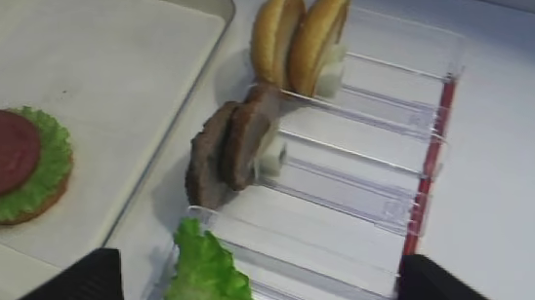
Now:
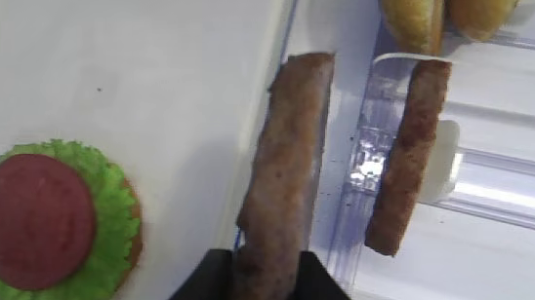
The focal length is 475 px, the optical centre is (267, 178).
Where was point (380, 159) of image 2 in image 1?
hidden
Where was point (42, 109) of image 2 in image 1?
[17, 96]
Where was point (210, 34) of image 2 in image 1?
[150, 73]
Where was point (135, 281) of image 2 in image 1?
[52, 214]
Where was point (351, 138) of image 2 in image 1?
hidden
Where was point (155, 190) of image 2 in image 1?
[86, 156]
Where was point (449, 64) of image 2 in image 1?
[277, 82]
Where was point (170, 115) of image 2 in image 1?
[110, 113]
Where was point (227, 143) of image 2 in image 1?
[146, 135]
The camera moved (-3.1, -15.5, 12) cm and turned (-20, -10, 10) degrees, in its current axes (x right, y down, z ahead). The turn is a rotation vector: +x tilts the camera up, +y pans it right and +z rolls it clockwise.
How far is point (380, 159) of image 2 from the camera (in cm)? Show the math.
Match in image 1: hidden, so can't triangulate
Depth ≈ 27.5 cm
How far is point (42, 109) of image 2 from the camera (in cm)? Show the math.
Match in image 1: (17, 96)
Lens distortion: small
With the camera's turn undone = (17, 96) rotated by (20, 10, -10) degrees = (69, -37)
Disparity in y = -37 − 109 = -146 px
Pixels from centre = -37 − 178 = -215 px
Depth = (focal length × move down − pixels from centre × move ahead) / disparity = (475 × (-15.5) − (-215) × 12) / (-146) = (-7362.5 − (-2580)) / (-146) = -4782.5 / (-146) = 32.8 cm
